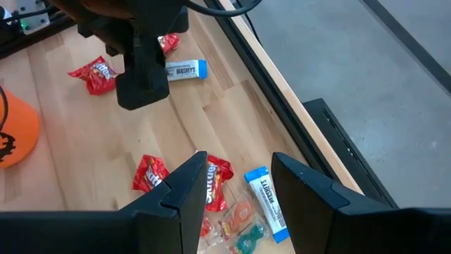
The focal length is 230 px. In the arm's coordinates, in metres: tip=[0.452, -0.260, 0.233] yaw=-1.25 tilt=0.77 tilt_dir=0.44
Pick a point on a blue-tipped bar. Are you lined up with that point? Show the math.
Blue-tipped bar: at (267, 197)
Spot straight below the gripper: (251, 202)
Offset right in the image ≈ 0.021 m
Offset up in the image ≈ 0.003 m
Image right, in the arm's axes = (cos(yaw), sin(yaw)) = (cos(-1.25), sin(-1.25)) = (0.315, -0.949)
Image up, in the arm's axes = (-sin(yaw), cos(yaw)) = (0.949, 0.315)
Move = offset right × image right + offset up × image up = 0.021 × (0.315, -0.949) + 0.003 × (0.949, 0.315) = (0.009, -0.019) m
Goal = tip + move = (0.452, -0.260) + (0.009, -0.019) = (0.461, -0.279) m
Distance to move = √(0.009² + (-0.019)²) = 0.021 m
Lined up (within 0.02 m)? 0.021 ≥ 0.02, so no
